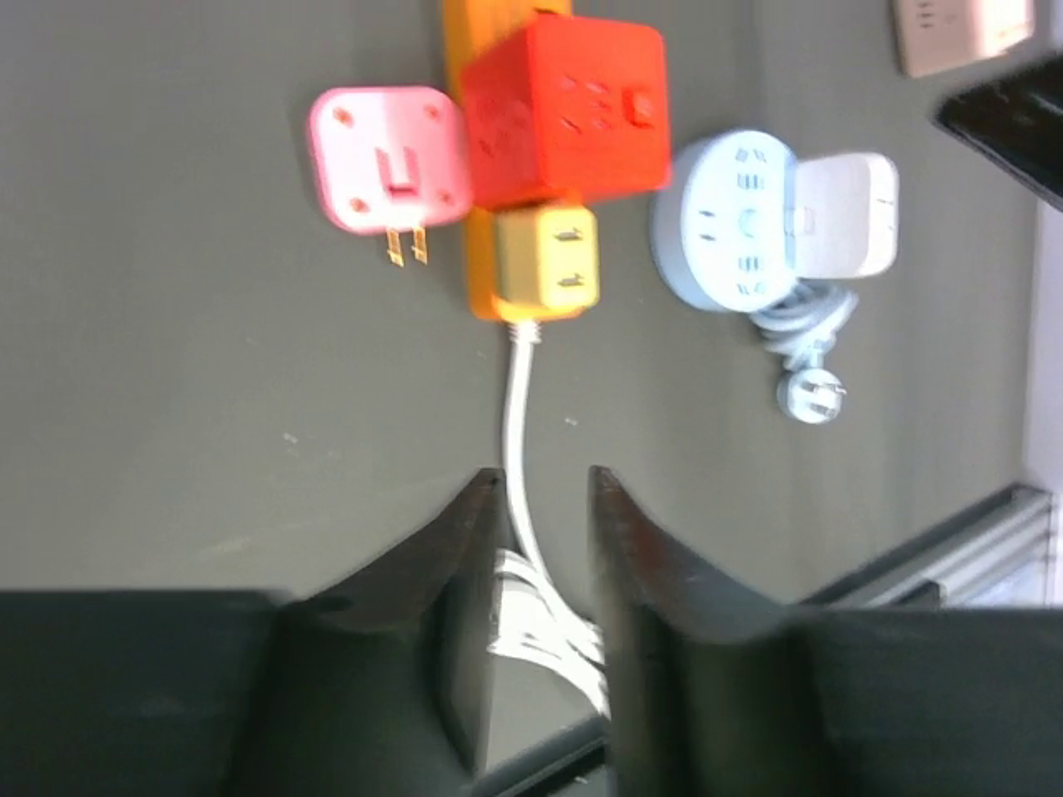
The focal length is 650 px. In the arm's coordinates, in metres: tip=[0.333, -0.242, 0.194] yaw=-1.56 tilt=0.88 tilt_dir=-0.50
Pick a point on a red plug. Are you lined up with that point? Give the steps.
Red plug: pixel (386, 145)
Where the gripper would land if lowered vertically: (355, 397)
Offset right in the picture ≈ 0.011 m
Offset up in the picture ≈ 0.110 m
Picture right, in the arm's axes = (cos(yaw), sin(yaw)) = (cos(-1.56), sin(-1.56)) = (0.011, -1.000)
Picture up, in the arm's axes = (-sin(yaw), cos(yaw)) = (1.000, 0.011)
Move = offset right · picture right + offset up · picture up = 0.011 · (0.011, -1.000) + 0.110 · (1.000, 0.011) = (0.110, -0.010) m
Target = tip + move = (0.333, -0.242) + (0.110, -0.010) = (0.443, -0.252) m
Length of the move = √(0.110² + (-0.010)²) = 0.110 m
Lined up (within 0.02 m)? 0.110 ≥ 0.02, so no
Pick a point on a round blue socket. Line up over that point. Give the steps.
Round blue socket: pixel (721, 239)
Where the gripper would land if lowered vertically: (355, 397)
Offset right in the picture ≈ 0.195 m
Offset up in the picture ≈ 0.078 m
Picture right, in the arm's axes = (cos(yaw), sin(yaw)) = (cos(-1.56), sin(-1.56)) = (0.011, -1.000)
Picture up, in the arm's axes = (-sin(yaw), cos(yaw)) = (1.000, 0.011)
Move = offset right · picture right + offset up · picture up = 0.195 · (0.011, -1.000) + 0.078 · (1.000, 0.011) = (0.080, -0.194) m
Target = tip + move = (0.333, -0.242) + (0.080, -0.194) = (0.413, -0.436) m
Length of the move = √(0.080² + (-0.194)²) = 0.210 m
Lined up before the move (within 0.02 m)? 0.210 ≥ 0.02, so no
